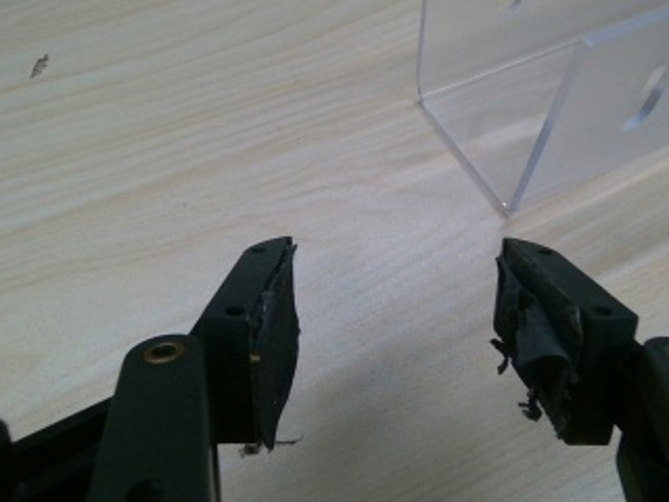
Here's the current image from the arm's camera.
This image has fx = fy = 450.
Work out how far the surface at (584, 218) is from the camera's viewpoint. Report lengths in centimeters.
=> Around 15.7 centimeters.
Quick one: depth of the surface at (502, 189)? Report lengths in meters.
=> Around 0.168 meters.
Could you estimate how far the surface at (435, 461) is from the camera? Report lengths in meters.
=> Depth: 0.125 meters.
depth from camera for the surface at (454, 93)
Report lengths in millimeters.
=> It's roughly 193 millimeters from the lens.
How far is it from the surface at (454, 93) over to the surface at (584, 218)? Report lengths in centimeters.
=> It comes to 7.7 centimeters.
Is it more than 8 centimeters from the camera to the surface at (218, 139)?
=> Yes
